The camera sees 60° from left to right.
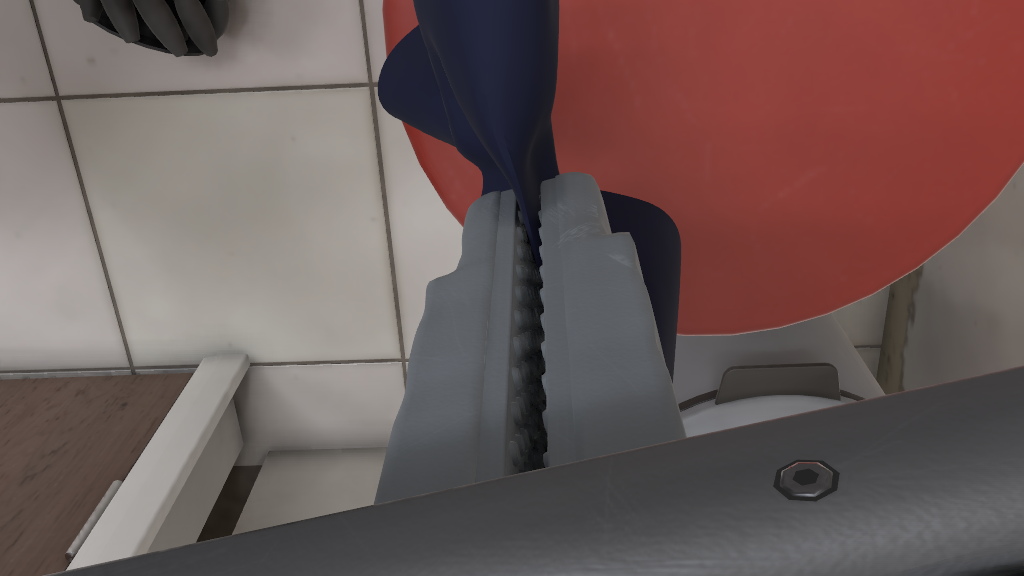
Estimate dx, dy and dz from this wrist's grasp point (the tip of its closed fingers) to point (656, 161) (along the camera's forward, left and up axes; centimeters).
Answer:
(20.4, -5.7, 4.5)

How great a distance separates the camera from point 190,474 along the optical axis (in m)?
0.860

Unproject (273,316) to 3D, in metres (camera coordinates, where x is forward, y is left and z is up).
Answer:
(0.937, 0.254, -0.030)

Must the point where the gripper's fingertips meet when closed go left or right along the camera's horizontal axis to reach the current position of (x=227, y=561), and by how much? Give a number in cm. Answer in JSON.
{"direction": "left", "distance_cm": 3.2}

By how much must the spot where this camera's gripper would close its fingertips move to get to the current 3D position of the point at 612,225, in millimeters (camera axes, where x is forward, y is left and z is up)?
(69, -22, 7)

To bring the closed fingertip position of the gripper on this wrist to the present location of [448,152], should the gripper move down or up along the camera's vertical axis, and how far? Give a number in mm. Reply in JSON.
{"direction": "up", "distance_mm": 48}

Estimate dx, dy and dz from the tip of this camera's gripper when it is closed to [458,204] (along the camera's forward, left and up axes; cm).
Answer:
(21.2, 3.1, 2.7)

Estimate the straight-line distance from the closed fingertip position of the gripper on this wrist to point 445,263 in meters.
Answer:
0.724

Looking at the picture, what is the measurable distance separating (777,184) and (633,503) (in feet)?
1.137

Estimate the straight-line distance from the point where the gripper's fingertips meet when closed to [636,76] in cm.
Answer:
20.9

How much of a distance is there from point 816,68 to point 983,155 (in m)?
0.085

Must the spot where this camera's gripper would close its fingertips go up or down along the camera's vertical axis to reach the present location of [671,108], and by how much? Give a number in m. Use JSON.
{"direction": "up", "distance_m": 0.066}

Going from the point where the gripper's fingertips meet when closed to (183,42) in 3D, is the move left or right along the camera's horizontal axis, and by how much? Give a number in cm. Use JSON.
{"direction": "left", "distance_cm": 27.3}

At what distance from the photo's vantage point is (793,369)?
1.772 ft

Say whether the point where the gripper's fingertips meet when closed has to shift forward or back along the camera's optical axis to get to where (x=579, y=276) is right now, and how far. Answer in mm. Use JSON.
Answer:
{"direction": "back", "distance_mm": 52}

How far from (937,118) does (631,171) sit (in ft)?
0.431

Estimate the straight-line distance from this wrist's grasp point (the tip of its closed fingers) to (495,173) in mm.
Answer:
17

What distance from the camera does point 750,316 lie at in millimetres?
419

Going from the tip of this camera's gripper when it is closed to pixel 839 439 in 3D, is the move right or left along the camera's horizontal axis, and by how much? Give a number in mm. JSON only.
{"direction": "right", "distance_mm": 19}

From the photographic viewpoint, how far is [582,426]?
9.9cm
